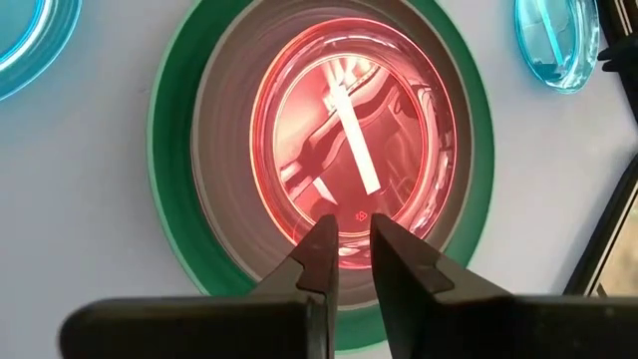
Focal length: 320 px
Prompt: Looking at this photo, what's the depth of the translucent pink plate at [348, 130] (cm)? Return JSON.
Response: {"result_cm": 20.7}

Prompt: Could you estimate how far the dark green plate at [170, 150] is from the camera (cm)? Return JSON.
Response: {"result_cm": 16.3}

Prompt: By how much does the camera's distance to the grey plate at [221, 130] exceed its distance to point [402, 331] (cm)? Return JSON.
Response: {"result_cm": 9.6}

